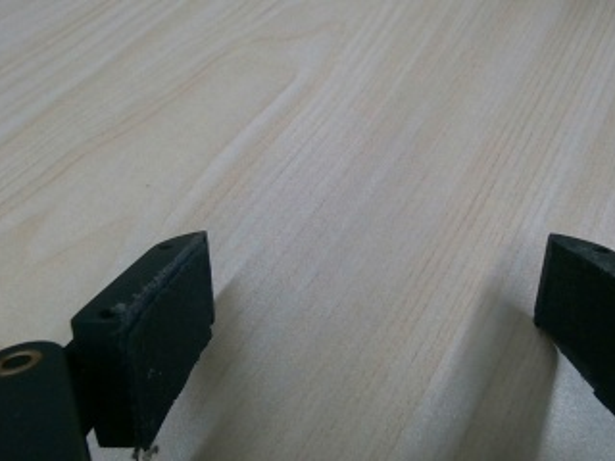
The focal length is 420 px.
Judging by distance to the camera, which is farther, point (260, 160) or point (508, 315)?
point (260, 160)

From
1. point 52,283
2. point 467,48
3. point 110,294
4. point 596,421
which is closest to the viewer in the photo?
point 110,294

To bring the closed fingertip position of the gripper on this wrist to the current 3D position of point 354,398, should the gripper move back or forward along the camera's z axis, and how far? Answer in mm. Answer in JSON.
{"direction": "back", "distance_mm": 18}

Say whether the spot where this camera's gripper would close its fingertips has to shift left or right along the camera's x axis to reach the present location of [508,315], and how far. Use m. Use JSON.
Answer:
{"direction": "right", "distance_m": 0.032}

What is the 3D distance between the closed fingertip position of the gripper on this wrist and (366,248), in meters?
0.004

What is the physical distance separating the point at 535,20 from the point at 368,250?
12.1 centimetres

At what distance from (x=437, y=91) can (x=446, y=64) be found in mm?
14

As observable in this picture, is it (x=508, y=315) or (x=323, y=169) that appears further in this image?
(x=323, y=169)

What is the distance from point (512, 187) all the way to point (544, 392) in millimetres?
57

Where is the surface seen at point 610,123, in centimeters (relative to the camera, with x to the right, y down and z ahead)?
(9.9, -3.5, 12.8)

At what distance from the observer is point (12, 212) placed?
123mm

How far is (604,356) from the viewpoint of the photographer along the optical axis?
69mm

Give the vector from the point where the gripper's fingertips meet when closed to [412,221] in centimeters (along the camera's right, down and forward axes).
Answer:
(1.1, -1.0, 0.3)

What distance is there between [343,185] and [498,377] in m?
0.065

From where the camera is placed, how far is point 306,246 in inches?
4.45

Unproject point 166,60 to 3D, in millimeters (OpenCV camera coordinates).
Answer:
(-50, -60, 151)

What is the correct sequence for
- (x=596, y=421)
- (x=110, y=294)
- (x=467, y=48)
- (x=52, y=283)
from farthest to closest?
(x=467, y=48)
(x=52, y=283)
(x=596, y=421)
(x=110, y=294)

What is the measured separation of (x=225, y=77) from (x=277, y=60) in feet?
0.063

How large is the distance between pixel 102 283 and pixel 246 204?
4.2 centimetres

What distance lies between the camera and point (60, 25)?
163 mm

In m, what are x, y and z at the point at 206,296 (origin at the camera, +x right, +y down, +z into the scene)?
(-0.020, 0.013, 0.086)

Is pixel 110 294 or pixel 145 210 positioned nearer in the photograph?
pixel 110 294

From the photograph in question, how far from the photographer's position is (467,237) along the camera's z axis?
112 mm

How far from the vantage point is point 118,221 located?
0.120 metres

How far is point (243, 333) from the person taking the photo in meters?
0.103

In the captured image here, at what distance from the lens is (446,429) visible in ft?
0.294

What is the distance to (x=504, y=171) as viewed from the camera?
12.1 cm
